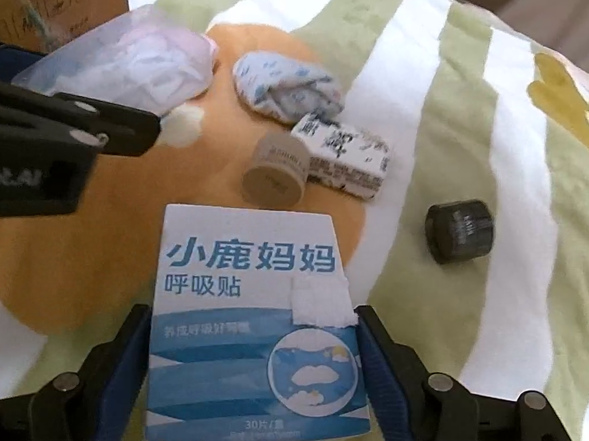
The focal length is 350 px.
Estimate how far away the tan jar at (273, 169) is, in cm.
17.2
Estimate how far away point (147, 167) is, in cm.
19.5
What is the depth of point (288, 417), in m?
0.086
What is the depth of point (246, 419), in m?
0.085
